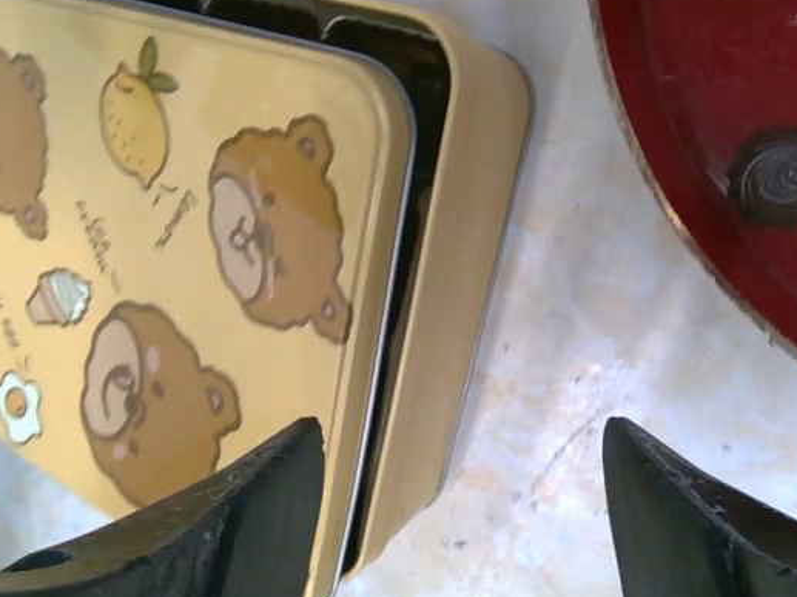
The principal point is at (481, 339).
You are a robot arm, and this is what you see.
(1) The lid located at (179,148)'s position minus the fingertip position, in camera axes x right, y down, z forward, units of centimetres: what is it?
Solution: (-8.5, -7.7, 4.7)
